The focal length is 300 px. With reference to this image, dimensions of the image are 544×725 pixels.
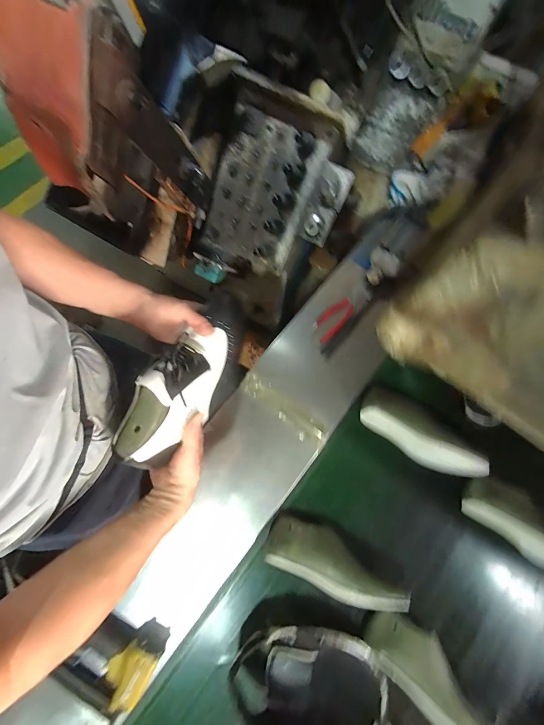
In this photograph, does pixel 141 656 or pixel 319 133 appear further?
pixel 319 133

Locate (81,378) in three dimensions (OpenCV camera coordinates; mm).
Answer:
(-242, 20, 377)

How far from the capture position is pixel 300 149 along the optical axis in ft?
2.223

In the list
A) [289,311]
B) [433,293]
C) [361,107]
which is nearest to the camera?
[433,293]

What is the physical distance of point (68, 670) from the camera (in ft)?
1.681

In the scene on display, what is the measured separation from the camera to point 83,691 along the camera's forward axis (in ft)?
1.636

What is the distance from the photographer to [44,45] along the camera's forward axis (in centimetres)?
38.2

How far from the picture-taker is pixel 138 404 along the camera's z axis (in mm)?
378

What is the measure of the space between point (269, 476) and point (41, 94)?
724mm

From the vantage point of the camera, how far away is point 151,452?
379 mm

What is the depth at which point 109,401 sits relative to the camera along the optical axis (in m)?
0.418

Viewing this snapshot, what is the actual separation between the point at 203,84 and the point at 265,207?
0.857 feet

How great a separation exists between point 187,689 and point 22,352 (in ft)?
2.431

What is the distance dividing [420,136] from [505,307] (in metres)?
0.833

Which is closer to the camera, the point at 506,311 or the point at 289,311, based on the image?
the point at 506,311

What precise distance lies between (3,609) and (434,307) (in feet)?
1.511

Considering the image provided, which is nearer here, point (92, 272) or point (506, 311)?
point (506, 311)

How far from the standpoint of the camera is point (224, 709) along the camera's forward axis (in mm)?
584

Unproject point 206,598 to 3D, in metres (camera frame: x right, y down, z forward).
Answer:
(-0.125, 0.449, 0.566)

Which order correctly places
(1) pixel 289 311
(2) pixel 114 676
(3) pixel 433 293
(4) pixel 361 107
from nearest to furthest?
1. (3) pixel 433 293
2. (2) pixel 114 676
3. (4) pixel 361 107
4. (1) pixel 289 311

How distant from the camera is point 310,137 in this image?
0.671 metres

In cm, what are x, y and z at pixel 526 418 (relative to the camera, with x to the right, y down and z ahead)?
(24.1, 5.3, 28.2)

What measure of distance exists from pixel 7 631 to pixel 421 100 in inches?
49.33
